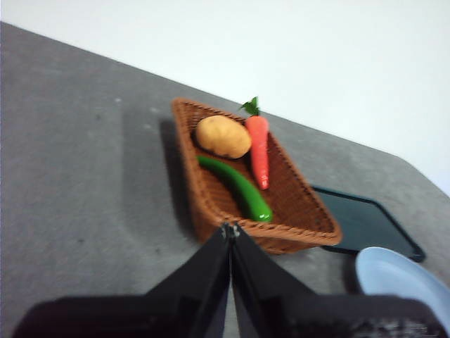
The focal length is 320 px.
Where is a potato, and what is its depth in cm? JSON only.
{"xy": [221, 135], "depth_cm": 48.8}
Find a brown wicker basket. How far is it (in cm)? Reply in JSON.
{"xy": [302, 232], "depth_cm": 35.3}
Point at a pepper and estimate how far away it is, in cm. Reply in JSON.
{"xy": [255, 209], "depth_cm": 39.4}
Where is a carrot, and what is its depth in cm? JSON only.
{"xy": [256, 124], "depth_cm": 54.1}
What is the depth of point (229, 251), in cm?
11.3
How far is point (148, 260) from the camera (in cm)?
31.0
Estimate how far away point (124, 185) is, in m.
0.382
